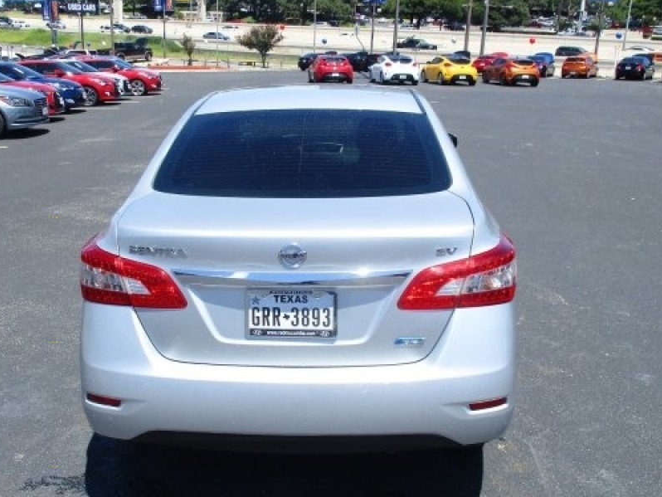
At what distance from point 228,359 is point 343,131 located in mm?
1397

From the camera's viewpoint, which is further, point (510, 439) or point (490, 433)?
point (510, 439)

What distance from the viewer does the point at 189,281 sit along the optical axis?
277 centimetres

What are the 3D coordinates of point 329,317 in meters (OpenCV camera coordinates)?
(-0.01, 0.26, 2.78)

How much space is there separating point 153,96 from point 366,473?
87.0ft

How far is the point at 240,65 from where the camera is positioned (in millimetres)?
61890

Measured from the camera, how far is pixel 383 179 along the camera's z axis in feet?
10.7

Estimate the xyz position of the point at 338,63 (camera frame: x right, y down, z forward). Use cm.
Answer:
(35, -916, 3639)

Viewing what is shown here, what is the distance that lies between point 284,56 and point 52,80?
5624 centimetres

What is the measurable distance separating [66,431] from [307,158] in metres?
1.90

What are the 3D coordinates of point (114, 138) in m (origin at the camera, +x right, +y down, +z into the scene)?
(-4.64, -2.35, 15.63)

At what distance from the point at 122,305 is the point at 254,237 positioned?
24.1 inches

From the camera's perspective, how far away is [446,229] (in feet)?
9.27

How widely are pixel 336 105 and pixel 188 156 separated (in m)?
0.92

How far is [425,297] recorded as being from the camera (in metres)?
2.79

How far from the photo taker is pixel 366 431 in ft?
9.10

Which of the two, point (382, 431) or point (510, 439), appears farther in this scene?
point (510, 439)

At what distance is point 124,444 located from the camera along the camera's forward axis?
12.3 feet

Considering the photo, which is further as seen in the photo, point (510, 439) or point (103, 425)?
point (510, 439)

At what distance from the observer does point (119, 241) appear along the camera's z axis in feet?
9.37

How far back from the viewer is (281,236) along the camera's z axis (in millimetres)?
2726
